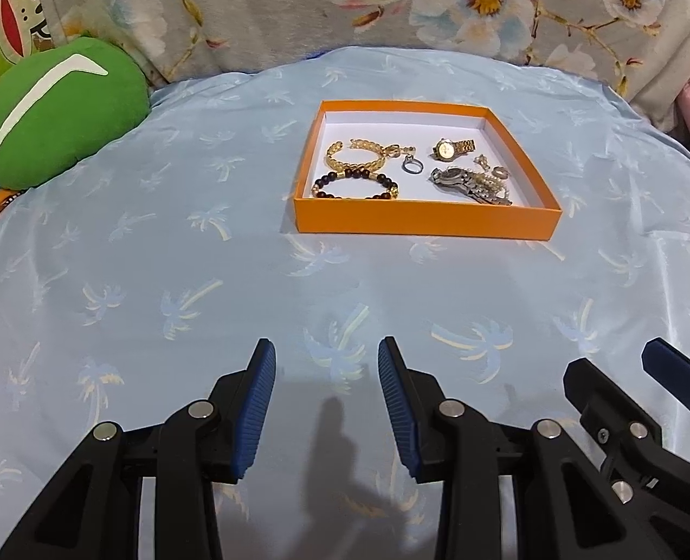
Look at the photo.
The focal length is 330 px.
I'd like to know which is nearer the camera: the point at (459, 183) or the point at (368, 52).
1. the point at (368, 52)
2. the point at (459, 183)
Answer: 2
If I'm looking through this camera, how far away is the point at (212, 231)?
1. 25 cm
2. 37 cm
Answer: 1
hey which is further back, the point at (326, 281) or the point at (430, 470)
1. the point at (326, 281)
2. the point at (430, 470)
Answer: 1
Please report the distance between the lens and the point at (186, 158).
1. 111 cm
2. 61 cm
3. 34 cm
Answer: 3
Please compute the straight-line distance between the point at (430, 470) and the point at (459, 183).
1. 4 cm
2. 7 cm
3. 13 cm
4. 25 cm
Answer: 4
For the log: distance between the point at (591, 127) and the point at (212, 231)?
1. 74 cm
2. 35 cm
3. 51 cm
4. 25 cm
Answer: 3
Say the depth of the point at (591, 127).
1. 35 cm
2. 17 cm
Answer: 1
